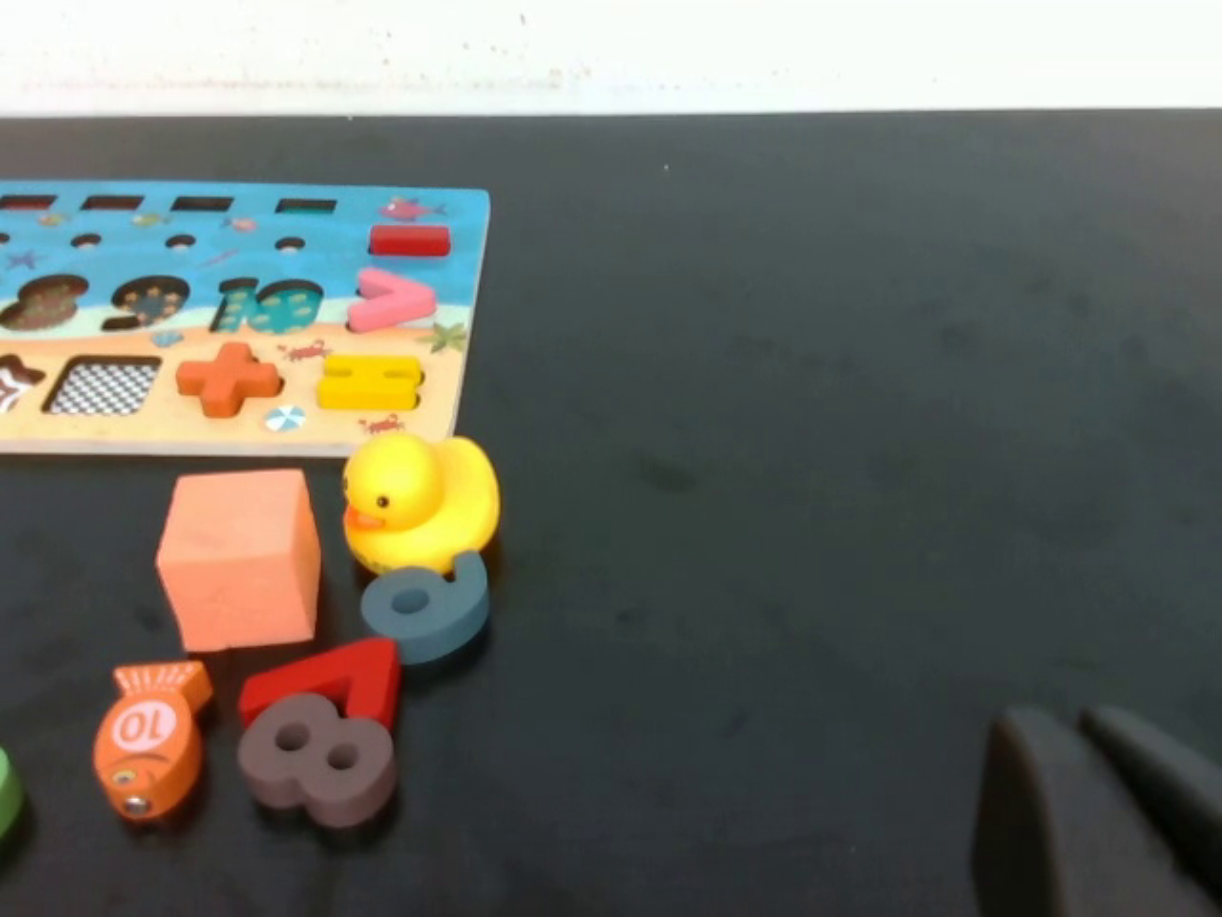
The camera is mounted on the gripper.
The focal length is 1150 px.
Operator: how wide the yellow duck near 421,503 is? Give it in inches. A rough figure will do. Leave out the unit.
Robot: 2
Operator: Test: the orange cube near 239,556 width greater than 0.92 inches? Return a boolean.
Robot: true
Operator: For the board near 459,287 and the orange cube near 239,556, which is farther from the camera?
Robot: board
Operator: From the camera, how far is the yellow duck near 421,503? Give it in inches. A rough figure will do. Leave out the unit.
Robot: 13
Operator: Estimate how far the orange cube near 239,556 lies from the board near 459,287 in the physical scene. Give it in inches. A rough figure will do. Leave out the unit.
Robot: 7
